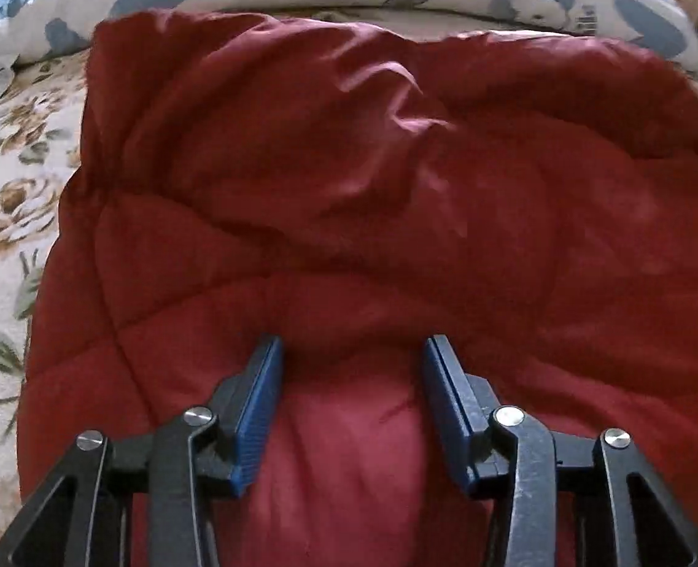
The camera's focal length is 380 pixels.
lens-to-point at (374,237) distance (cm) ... 12
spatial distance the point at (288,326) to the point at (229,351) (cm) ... 2
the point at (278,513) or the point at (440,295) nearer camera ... point at (278,513)
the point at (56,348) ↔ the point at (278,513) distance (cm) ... 10
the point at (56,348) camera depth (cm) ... 11
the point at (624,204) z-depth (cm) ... 12
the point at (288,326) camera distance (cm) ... 12
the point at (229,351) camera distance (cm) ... 11
